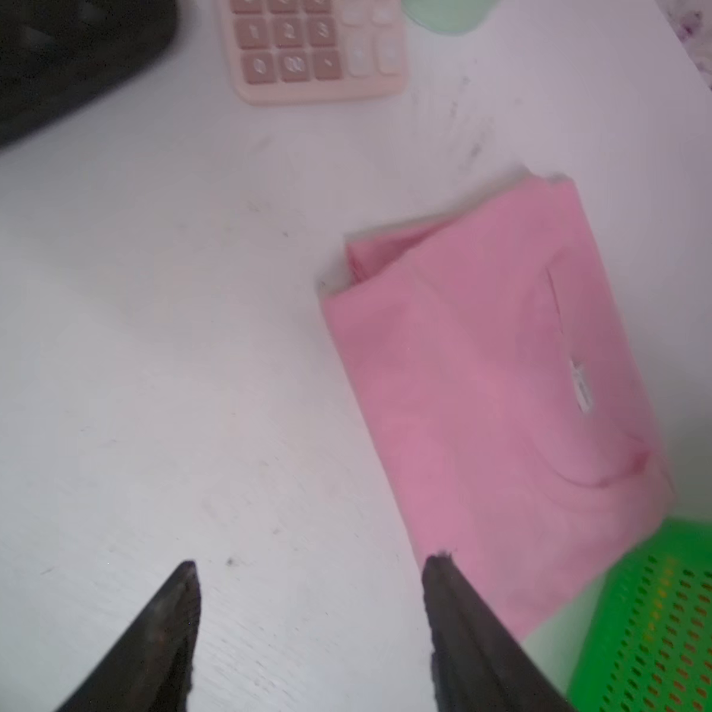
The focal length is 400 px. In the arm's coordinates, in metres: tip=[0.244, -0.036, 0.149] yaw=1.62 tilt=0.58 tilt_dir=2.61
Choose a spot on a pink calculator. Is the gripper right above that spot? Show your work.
Pink calculator: at (307, 50)
Going straight down, the gripper lands at: (236, 447)
Error right in the image ~ 0.041 m
Error up in the image ~ 0.217 m
Image right, in the arm's axes = (cos(yaw), sin(yaw)) = (cos(1.62), sin(1.62)) = (-0.049, 0.999)
Image up, in the arm's axes = (-sin(yaw), cos(yaw)) = (-0.999, -0.049)
Move = error right * image right + error up * image up = 0.041 * (-0.049, 0.999) + 0.217 * (-0.999, -0.049) = (-0.219, 0.030) m
New position = tip + move = (0.244, -0.036) + (-0.219, 0.030) = (0.025, -0.006) m
Length of the move = sqrt((-0.219)**2 + 0.030**2) = 0.221 m
Lined up (within 0.02 m)? 0.221 >= 0.02, so no
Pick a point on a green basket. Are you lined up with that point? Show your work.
Green basket: at (667, 651)
Going straight down, the gripper lands at: (236, 447)
Error right in the image ~ 0.254 m
Error up in the image ~ -0.125 m
Image right, in the arm's axes = (cos(yaw), sin(yaw)) = (cos(1.62), sin(1.62)) = (-0.049, 0.999)
Image up, in the arm's axes = (-sin(yaw), cos(yaw)) = (-0.999, -0.049)
Move = error right * image right + error up * image up = 0.254 * (-0.049, 0.999) + (-0.125) * (-0.999, -0.049) = (0.112, 0.260) m
New position = tip + move = (0.244, -0.036) + (0.112, 0.260) = (0.356, 0.224) m
Length of the move = sqrt(0.112**2 + 0.260**2) = 0.283 m
Lined up (within 0.02 m)? 0.283 >= 0.02, so no
